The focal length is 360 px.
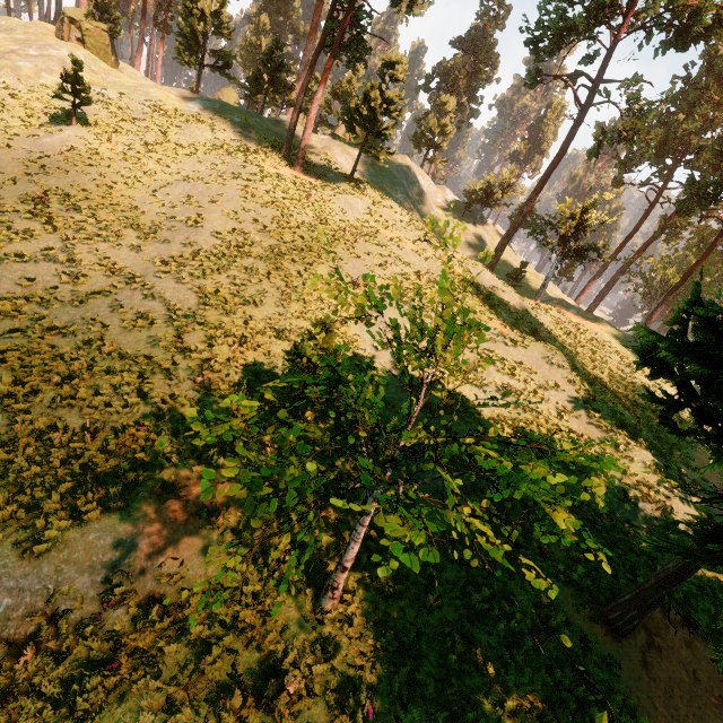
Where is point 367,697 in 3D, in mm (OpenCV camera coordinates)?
(114, 6166, 6633)

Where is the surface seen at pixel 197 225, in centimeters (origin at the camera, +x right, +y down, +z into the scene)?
(-800, -663, 1759)

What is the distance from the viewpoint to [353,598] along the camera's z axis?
26.5ft

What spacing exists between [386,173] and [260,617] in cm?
3978

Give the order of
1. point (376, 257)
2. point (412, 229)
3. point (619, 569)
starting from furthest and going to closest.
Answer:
point (412, 229) → point (376, 257) → point (619, 569)

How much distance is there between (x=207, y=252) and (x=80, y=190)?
9.02m

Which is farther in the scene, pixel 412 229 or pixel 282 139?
pixel 282 139

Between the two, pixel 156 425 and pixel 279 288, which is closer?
pixel 156 425

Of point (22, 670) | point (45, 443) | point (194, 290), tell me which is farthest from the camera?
point (194, 290)

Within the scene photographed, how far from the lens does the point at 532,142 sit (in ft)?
231

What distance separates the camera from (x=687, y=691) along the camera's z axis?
8.14 meters

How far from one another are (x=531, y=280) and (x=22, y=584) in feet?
158

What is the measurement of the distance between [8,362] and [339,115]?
24.6 m

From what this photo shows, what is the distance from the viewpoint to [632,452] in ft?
45.4

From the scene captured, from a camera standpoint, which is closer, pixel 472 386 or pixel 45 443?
pixel 45 443

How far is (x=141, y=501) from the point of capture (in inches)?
323

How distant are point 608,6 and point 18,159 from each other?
40010mm

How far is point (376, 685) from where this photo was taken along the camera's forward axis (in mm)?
6820

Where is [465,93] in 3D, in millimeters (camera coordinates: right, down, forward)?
(16576, -42560, 57344)

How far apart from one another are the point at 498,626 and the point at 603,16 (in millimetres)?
37540

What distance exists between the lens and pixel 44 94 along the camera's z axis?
25.5 metres

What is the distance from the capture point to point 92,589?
6.98 m

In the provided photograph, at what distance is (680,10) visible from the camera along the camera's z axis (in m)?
24.4
